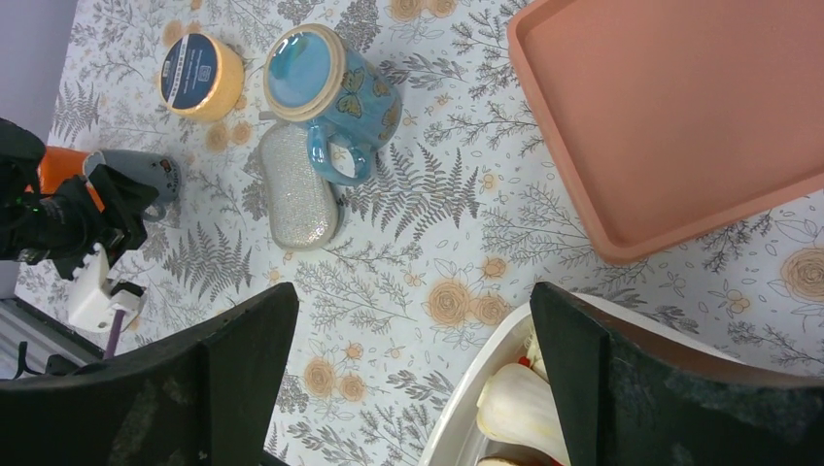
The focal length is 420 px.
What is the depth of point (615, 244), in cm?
33.3
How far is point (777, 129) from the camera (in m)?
0.30
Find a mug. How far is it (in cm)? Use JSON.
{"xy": [330, 92], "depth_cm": 33.6}
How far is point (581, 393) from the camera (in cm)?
10.5
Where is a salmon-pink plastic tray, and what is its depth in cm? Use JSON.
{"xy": [673, 84], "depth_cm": 32.8}
